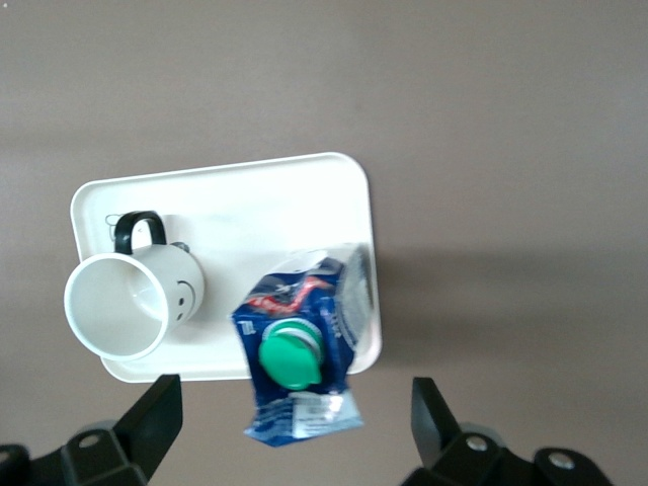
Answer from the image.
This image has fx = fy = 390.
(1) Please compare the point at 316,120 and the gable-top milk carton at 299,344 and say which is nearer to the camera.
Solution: Looks like the gable-top milk carton at 299,344.
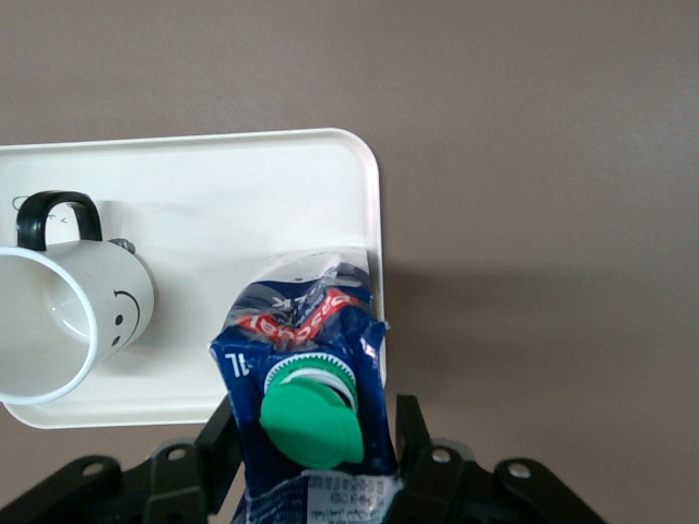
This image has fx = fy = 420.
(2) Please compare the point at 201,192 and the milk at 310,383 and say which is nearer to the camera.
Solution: Looks like the milk at 310,383.
